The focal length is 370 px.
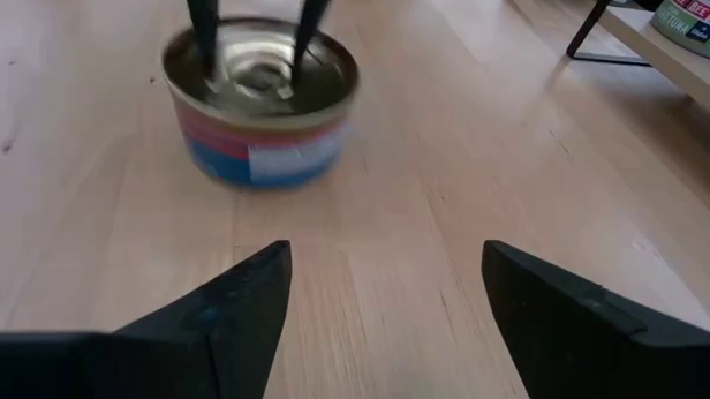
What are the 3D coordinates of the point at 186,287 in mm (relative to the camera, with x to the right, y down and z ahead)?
(-64, 34, 142)

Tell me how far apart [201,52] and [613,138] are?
276 mm

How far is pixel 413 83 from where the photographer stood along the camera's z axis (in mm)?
264

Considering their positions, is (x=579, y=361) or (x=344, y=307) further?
(x=344, y=307)

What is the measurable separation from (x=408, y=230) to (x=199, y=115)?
10.5 centimetres

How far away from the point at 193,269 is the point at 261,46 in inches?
4.32

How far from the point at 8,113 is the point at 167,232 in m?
0.106

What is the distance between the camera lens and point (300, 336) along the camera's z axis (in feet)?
0.458

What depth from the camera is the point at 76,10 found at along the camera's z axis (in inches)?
9.51

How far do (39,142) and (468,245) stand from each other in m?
0.206

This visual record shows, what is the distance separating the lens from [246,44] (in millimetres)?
179

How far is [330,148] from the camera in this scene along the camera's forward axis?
0.588 feet

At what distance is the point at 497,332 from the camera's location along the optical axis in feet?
0.506

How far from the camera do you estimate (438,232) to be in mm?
183

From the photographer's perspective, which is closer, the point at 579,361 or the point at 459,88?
the point at 579,361

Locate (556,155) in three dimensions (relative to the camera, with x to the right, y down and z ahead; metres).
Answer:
(0.130, -0.029, 0.242)

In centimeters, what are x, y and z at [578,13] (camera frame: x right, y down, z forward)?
(25.7, -21.4, 42.8)

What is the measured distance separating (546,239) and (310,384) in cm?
13.9

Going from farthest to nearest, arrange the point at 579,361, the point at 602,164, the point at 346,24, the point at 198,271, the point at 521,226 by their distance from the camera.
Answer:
the point at 346,24 → the point at 602,164 → the point at 521,226 → the point at 198,271 → the point at 579,361

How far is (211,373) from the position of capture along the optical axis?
6.0 centimetres

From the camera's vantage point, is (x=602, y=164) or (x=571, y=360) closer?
(x=571, y=360)

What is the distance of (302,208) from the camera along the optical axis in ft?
0.579

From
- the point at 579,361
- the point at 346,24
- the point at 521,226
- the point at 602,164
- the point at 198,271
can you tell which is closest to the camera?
the point at 579,361
